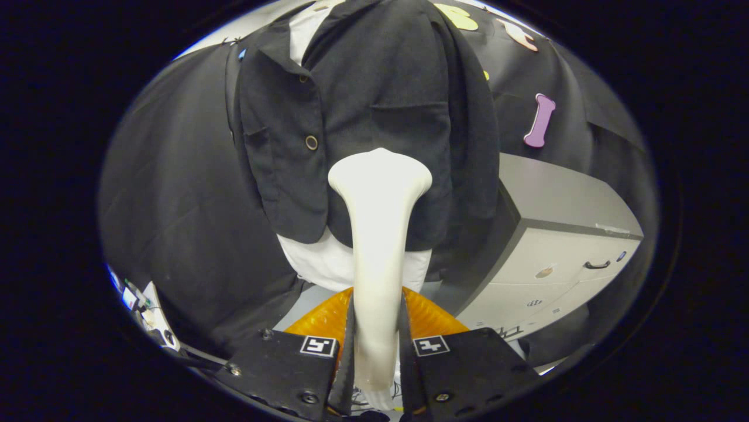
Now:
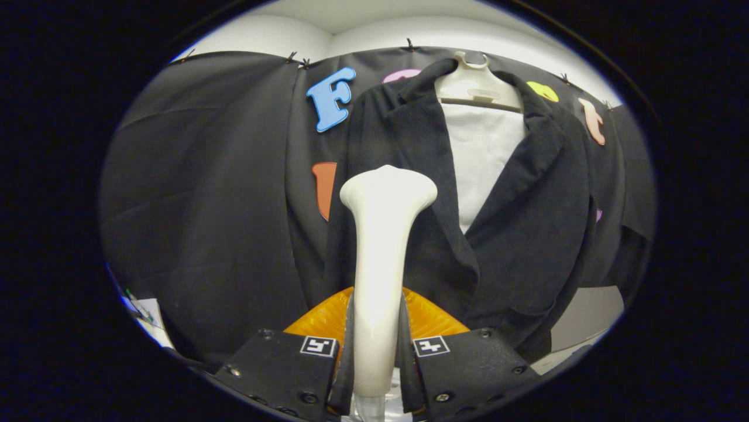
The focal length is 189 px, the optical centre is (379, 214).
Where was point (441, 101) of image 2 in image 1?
[292, 20]
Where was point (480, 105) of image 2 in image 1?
[314, 11]
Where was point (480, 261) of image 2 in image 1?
[313, 79]
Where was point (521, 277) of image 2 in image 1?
[360, 78]
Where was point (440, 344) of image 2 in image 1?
on the gripper
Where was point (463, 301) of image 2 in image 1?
[311, 117]
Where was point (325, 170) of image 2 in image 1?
hidden
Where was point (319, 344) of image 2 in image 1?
on the gripper
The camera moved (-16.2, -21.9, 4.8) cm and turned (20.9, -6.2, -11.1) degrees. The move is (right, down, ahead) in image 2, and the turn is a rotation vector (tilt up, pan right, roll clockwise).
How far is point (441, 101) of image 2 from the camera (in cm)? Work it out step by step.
Match in image 1: (292, 20)
Lens distortion: too large to triangulate
Depth by eye ~ 21.5 cm
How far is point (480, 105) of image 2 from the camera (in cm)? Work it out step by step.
Match in image 1: (314, 11)
Lens distortion: too large to triangulate
Depth by eye ~ 19.3 cm
